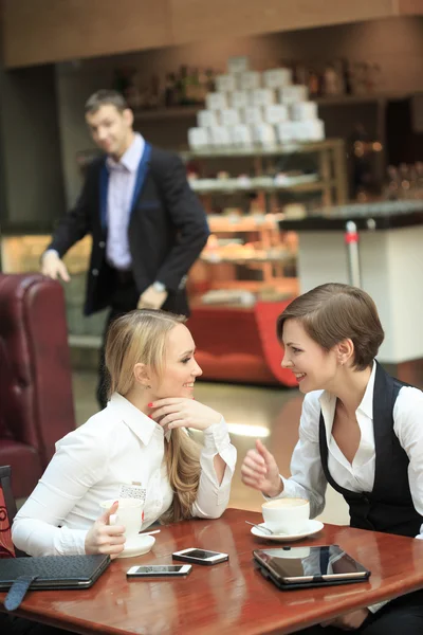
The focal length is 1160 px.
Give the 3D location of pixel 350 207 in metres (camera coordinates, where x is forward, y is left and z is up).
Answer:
(8.23, -0.98, 0.77)

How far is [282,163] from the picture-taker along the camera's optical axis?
27.7 ft

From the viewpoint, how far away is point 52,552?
2543 mm

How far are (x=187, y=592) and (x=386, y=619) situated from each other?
1.78ft

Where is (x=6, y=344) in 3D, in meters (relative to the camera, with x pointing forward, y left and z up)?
(4.62, 0.81, -0.11)

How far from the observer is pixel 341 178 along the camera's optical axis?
862 cm

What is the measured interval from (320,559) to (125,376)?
78cm

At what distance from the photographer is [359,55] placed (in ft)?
36.2

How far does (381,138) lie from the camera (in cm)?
1095

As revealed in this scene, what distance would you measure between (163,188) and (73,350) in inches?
167

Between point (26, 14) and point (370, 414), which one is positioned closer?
point (370, 414)

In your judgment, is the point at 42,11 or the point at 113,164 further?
the point at 42,11

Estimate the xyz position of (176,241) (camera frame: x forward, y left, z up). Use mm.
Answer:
(5707, 174, 371)

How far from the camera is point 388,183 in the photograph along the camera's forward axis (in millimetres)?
10234

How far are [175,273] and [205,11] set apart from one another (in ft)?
15.0

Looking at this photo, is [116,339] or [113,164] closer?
[116,339]

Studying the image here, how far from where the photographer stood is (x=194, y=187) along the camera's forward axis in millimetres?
9117

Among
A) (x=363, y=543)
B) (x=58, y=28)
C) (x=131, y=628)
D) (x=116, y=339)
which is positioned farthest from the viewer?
(x=58, y=28)

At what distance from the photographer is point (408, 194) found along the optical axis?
887cm

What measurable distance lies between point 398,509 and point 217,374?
5548 mm

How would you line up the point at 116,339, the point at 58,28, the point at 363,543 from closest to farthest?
the point at 363,543 < the point at 116,339 < the point at 58,28

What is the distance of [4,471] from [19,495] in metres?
1.69

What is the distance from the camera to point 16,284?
4.58m
